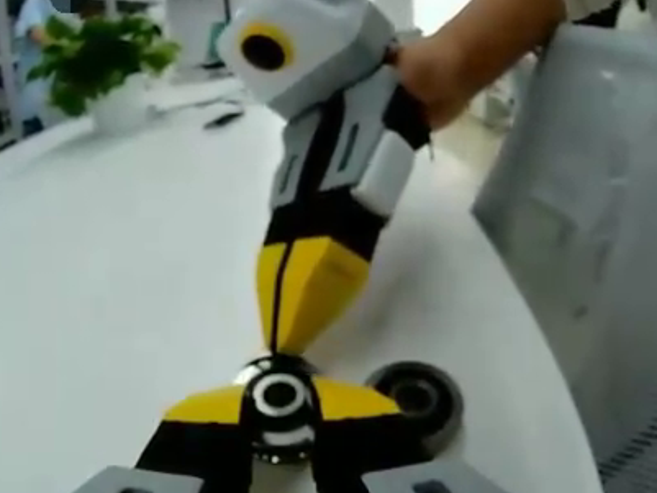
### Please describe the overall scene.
Two grippers with yellow and black jaws meet over a white table, where a shiny ring-shaped object is at their tips and a darker ring-shaped object lies nearby. A person's hand holds the farther gripper. A green plant in a white pot stands toward the back, and a pale chair is at the right.

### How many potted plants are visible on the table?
One potted plant.

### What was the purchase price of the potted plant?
The photo cannot show that.

### depth of the metal wheel at (x=279, y=397)
Roughly is fine.
Roughly 12 centimetres.

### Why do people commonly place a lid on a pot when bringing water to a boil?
A lid traps heat and steam, which helps the water boil sooner.

